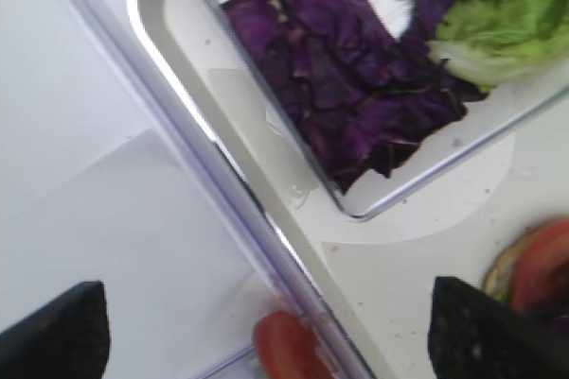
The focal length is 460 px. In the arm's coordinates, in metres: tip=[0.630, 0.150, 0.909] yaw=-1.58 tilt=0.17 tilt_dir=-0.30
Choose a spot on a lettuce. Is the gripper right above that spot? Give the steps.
Lettuce: pixel (491, 43)
Spot straight below the gripper: (255, 208)
Gap right in the image ≈ 0.107 m
Gap up in the image ≈ 0.080 m
Image right, in the arm's axes = (cos(yaw), sin(yaw)) = (cos(-1.58), sin(-1.58)) = (-0.009, -1.000)
Image up, in the arm's axes = (-sin(yaw), cos(yaw)) = (1.000, -0.009)
Move = gap right × image right + gap up × image up = 0.107 × (-0.009, -1.000) + 0.080 × (1.000, -0.009) = (0.079, -0.108) m
Goal = tip + move = (0.630, 0.150) + (0.079, -0.108) = (0.709, 0.042) m
Length of the move = √(0.079² + (-0.108)²) = 0.134 m
Lined up (within 0.02 m)? 0.134 ≥ 0.02, so no
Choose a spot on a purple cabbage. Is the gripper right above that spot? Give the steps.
Purple cabbage: pixel (364, 94)
Spot straight below the gripper: (255, 208)
Gap right in the image ≈ 0.049 m
Gap up in the image ≈ 0.057 m
Image right, in the arm's axes = (cos(yaw), sin(yaw)) = (cos(-1.58), sin(-1.58)) = (-0.009, -1.000)
Image up, in the arm's axes = (-sin(yaw), cos(yaw)) = (1.000, -0.009)
Move = gap right × image right + gap up × image up = 0.049 × (-0.009, -1.000) + 0.057 × (1.000, -0.009) = (0.057, -0.050) m
Goal = tip + move = (0.630, 0.150) + (0.057, -0.050) = (0.687, 0.100) m
Length of the move = √(0.057² + (-0.050)²) = 0.076 m
Lined up (within 0.02 m)? 0.076 ≥ 0.02, so no
